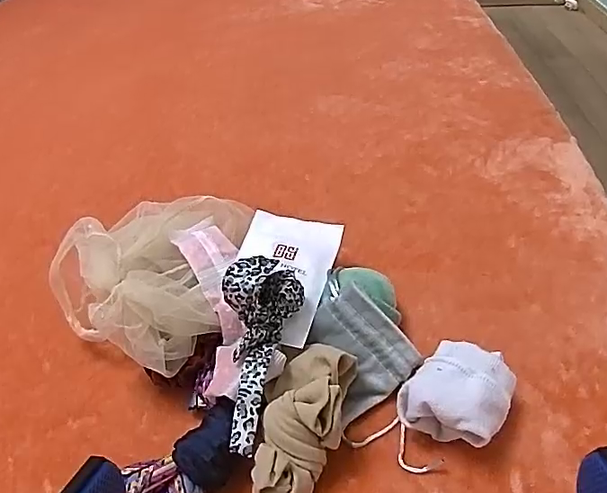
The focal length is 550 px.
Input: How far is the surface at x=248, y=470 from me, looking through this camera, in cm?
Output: Roughly 30.8 cm from the viewpoint.
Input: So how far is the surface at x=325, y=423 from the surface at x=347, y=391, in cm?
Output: About 4.8 cm apart.
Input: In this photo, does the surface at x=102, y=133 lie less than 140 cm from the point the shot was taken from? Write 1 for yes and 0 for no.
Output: 1
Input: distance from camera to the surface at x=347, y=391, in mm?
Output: The depth is 327 mm.
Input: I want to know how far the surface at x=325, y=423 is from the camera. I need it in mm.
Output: I'd estimate 281 mm.
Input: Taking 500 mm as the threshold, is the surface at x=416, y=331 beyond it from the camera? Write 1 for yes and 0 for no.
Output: 0
